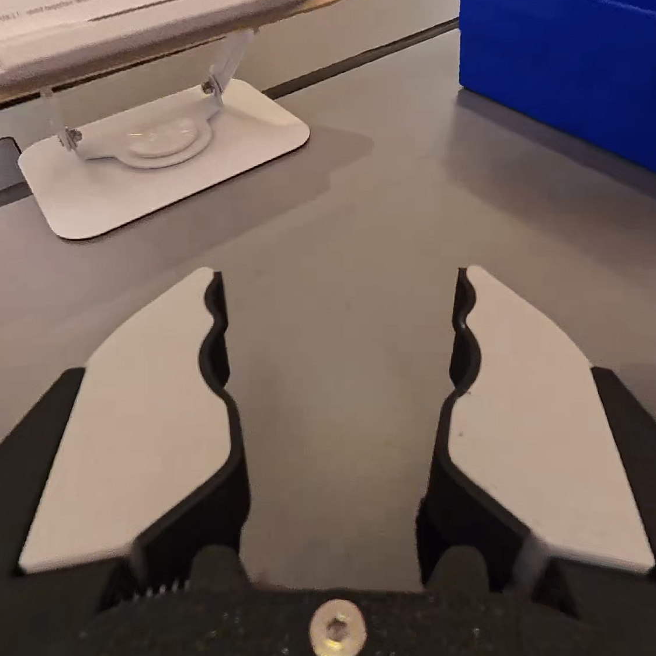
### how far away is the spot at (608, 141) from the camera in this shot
About 14.0 inches.

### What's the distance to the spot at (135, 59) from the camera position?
About 10.9 inches.

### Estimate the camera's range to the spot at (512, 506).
About 2.6 inches.

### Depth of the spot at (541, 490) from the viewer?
About 2.7 inches.

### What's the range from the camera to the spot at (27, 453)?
About 3.0 inches.

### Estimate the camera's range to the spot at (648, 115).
About 12.5 inches.

